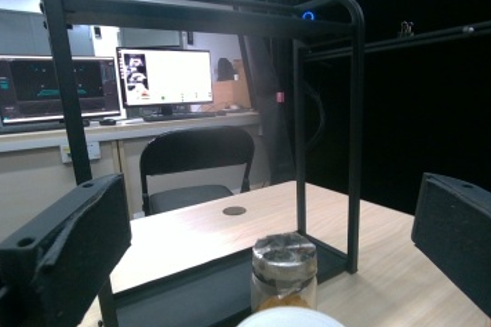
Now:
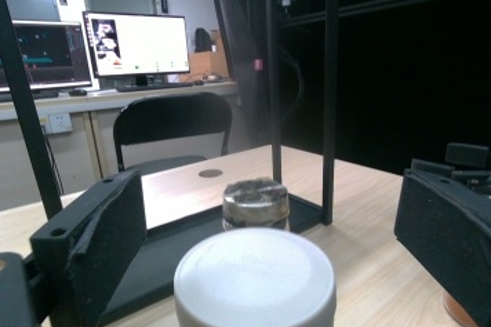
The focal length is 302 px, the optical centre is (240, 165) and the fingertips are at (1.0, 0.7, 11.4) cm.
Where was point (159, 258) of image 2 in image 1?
[187, 304]
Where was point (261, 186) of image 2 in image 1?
[289, 243]
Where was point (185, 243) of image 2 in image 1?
[211, 288]
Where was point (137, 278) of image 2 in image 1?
[165, 325]
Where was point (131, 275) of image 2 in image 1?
[160, 322]
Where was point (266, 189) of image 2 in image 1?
[295, 247]
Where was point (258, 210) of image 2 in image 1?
[288, 269]
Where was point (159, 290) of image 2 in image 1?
out of view
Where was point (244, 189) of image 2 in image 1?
[274, 245]
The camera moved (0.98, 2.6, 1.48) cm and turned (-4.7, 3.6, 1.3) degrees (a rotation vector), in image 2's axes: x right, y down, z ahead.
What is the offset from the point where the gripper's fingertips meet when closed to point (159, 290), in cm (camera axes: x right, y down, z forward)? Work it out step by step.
In image 1: out of view, so can't triangulate
Depth by eye ≈ 27.8 cm
Right of the camera = (x - centre x) · depth / focal length = (159 - 240) · 27.8 / 302 = -7.5 cm
Down from the camera = (y - centre y) · depth / focal length = (290 - 165) · 27.8 / 302 = 11.5 cm
From the fingertips = (right, down, depth) - fingertips = (-7.5, 11.5, 27.8) - (1.0, 0.7, 11.4) = (-8.5, 10.8, 16.4) cm
Between the fingers? no
